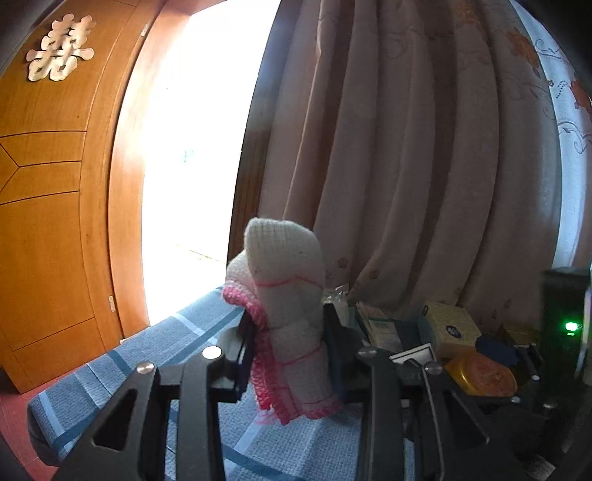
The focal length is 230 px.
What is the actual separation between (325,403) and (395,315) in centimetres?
33.2

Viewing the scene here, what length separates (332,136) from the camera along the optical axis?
0.30 meters

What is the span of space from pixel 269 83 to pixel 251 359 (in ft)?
1.60

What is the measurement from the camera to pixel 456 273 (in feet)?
0.99

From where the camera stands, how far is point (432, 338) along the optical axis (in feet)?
0.81

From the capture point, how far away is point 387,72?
0.832 ft

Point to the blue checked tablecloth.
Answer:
(122,377)

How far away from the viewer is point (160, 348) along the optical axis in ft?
0.67

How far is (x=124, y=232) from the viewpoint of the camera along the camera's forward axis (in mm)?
895

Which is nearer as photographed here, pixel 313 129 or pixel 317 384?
pixel 317 384

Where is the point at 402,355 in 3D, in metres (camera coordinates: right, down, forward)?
(0.104, 0.095, 0.175)

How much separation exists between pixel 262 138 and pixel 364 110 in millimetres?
210

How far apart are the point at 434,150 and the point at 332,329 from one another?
325 millimetres

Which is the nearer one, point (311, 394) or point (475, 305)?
point (311, 394)

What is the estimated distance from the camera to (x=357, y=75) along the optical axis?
0.25 metres

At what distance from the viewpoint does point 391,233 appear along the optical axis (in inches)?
12.03

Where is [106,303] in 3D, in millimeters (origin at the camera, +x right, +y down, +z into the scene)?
(-920, 254, 846)

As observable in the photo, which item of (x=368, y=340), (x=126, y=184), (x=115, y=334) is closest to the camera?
(x=368, y=340)
